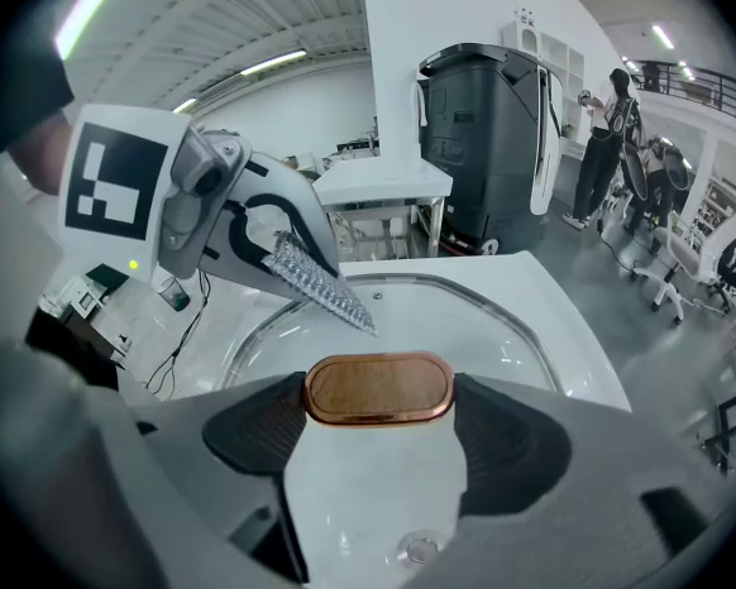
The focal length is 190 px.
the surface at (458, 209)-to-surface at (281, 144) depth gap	258.2 centimetres
